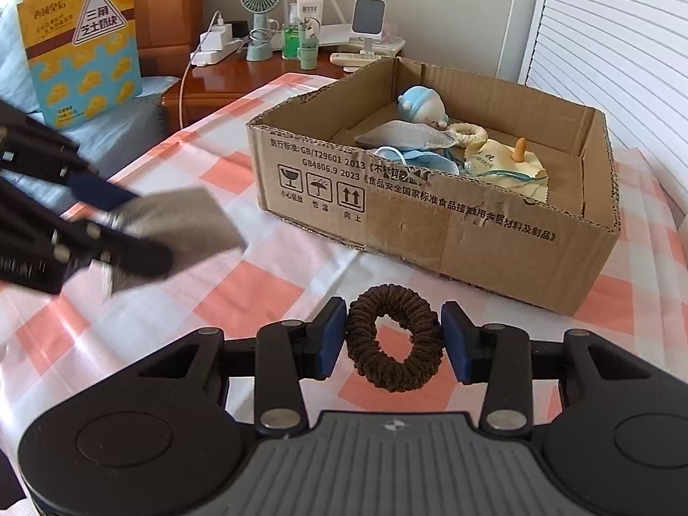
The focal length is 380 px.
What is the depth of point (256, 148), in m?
0.259
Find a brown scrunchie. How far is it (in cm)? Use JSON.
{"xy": [397, 301], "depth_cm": 14.7}
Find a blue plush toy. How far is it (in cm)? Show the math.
Position in the image: (420, 104)
Opposite edges: (397, 99), (444, 110)
Span in pixels = sqrt((444 - 397)^2 + (110 - 99)^2) = 48 px
True span: about 4.9 cm
Distance from the camera = focal length * true span / span in pixels = 380 * 4.9 / 48 = 38.8 cm
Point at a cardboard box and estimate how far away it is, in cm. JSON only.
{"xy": [468, 229], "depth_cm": 22.4}
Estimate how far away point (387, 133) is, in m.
0.329
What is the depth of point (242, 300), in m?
0.230
